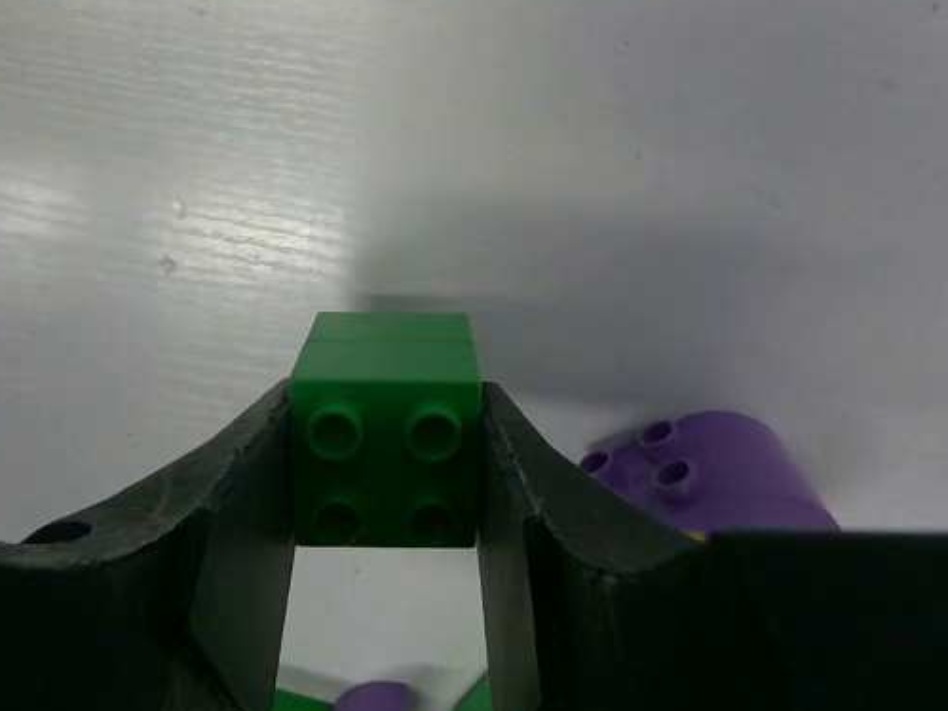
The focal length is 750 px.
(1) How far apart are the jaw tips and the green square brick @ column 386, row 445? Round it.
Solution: 1 in
